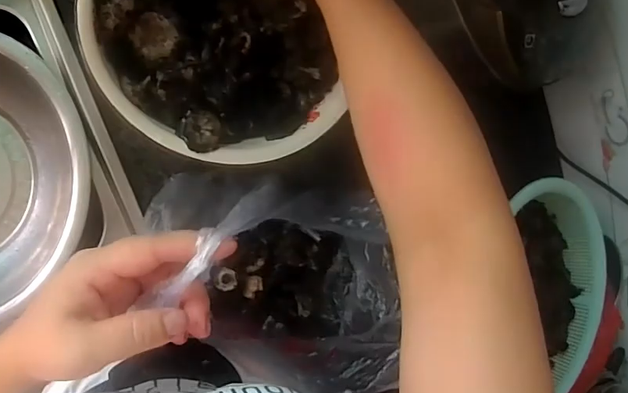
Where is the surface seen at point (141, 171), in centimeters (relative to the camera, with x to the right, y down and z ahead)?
(-17.0, -2.5, 45.2)

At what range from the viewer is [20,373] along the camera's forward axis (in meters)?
0.210

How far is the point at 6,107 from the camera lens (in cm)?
45.2

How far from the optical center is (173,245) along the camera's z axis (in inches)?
9.14

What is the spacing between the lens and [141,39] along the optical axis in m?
0.380

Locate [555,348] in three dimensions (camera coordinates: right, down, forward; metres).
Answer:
(0.327, 0.188, 0.545)

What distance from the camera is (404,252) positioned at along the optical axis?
0.970ft

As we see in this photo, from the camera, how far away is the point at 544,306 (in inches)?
20.56

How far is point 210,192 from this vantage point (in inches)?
16.70

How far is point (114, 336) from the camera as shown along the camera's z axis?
0.686 ft

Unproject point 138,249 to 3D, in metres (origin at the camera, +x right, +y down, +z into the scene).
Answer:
(-0.087, 0.027, 0.228)

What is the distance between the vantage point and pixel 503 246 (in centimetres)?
26.1
